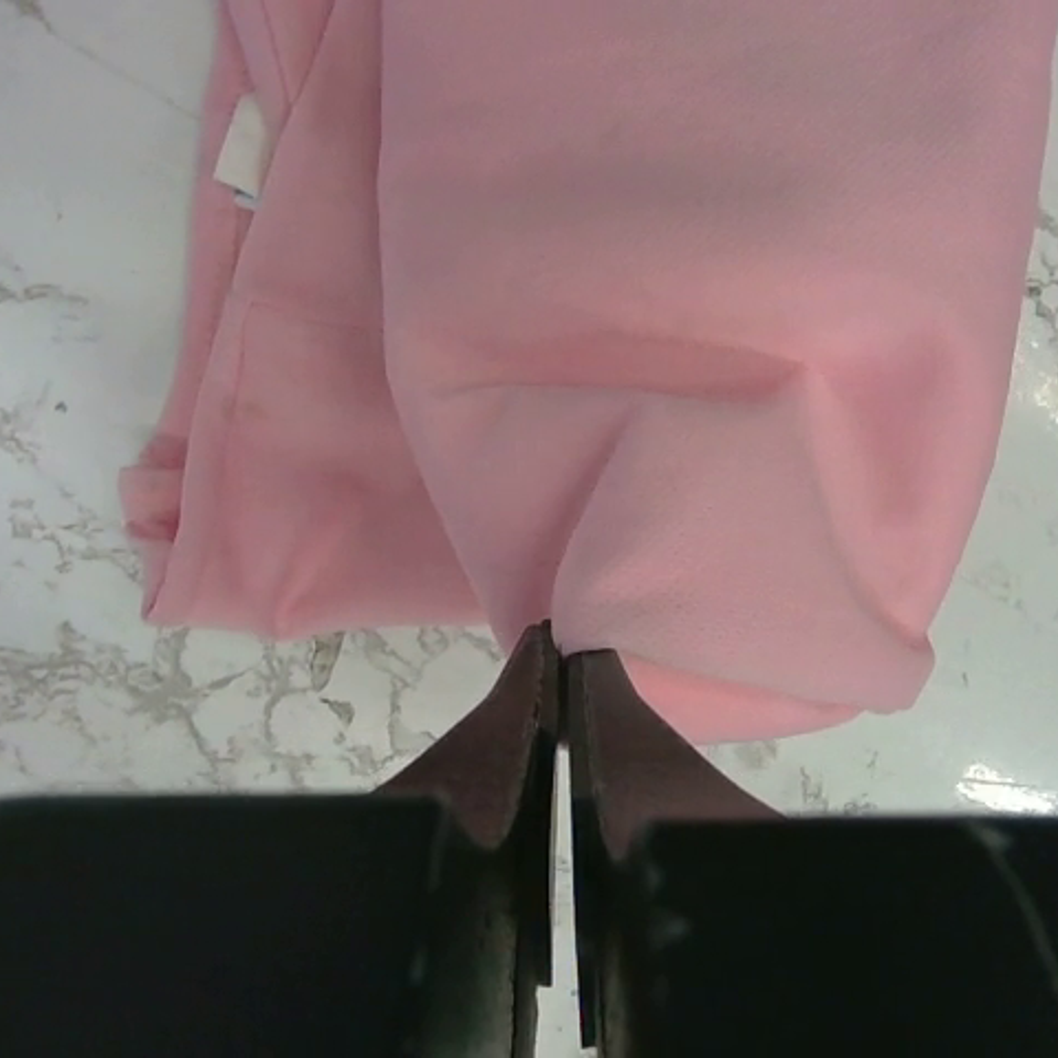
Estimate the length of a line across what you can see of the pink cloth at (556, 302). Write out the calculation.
True span ≈ 20.0 cm
Opposite edges: (194, 225), (1004, 397)
Span in the image = √((1004 − 194)² + (397 − 225)²) = 828 px
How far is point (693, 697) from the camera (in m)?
0.162
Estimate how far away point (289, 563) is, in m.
0.230
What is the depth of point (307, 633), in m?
0.237
